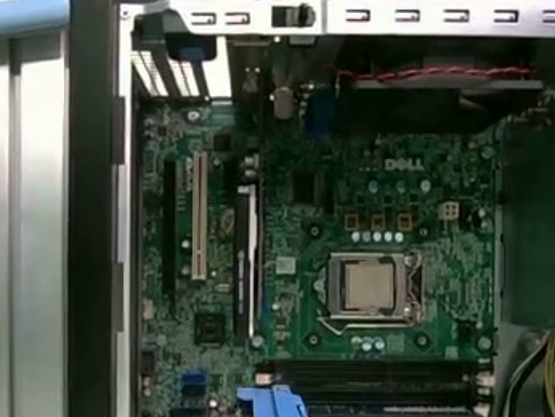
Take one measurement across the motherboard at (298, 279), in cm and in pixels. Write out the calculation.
Actual size: about 24.2 cm
Endpoints: (142, 277), (493, 282)
Size in pixels = sqrt((493 - 142)^2 + (282 - 277)^2) = 351 px
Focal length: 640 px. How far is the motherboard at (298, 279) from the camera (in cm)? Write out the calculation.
Distance = focal length * actual size / size in pixels = 640 * 24.2 / 351 = 44.1 cm
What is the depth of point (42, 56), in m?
0.454
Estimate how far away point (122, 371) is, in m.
0.287
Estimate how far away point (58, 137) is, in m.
0.456
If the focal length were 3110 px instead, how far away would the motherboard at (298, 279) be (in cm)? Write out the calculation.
Distance = focal length * actual size / size in pixels = 3110 * 24.2 / 351 = 214.4 cm
